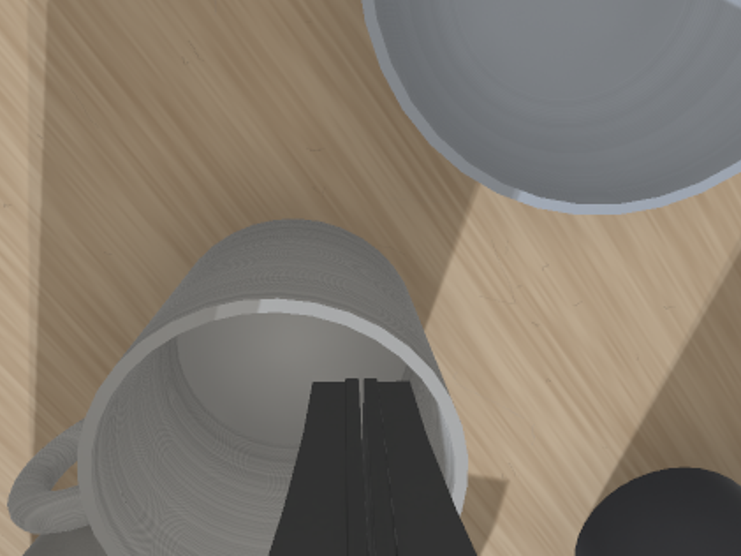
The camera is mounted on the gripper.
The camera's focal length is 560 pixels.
Q1. pointing at the bowl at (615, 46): required horizontal and vertical move
(in cm)
A1. 8.2 cm to the right and 6.0 cm up.

Q2. how far is the spot at (638, 164) off the gripper line vertically in the hand cam
(in cm)
A2. 2.6 cm up.

Q3. What's the horizontal offset of the mug @ (236, 396) from the tool tip in this view? (in cm)
A3. 4.1 cm to the left.

Q4. In this wrist-cam shot, is the spot at (638, 164) right of the fingers? Write 1 for yes and 0 for no.
A4. 1

